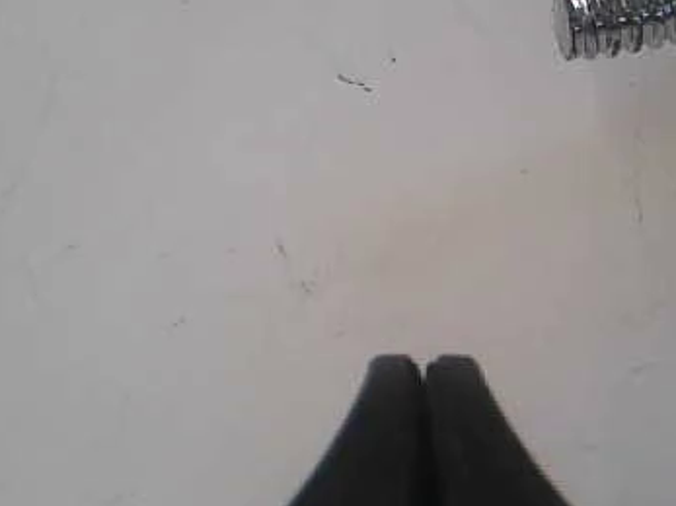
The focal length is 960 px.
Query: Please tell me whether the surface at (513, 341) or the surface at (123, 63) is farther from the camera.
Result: surface at (123, 63)
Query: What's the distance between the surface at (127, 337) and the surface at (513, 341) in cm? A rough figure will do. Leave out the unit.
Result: 11
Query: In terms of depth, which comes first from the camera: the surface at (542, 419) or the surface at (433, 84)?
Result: surface at (542, 419)
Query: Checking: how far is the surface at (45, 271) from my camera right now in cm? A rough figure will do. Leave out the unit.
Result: 30
